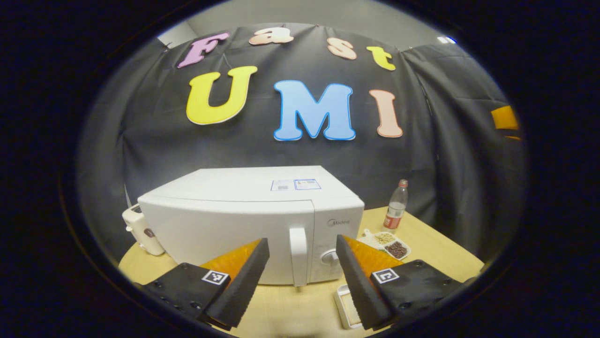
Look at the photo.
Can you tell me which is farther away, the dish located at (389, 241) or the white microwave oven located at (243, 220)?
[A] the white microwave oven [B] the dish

B

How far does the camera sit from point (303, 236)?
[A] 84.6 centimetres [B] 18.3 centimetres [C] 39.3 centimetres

B

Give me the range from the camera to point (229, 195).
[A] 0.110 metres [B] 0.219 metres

B

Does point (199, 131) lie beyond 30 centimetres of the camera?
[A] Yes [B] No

A

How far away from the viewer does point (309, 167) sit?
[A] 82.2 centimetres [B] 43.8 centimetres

B

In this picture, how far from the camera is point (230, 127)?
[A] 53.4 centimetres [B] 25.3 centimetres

A

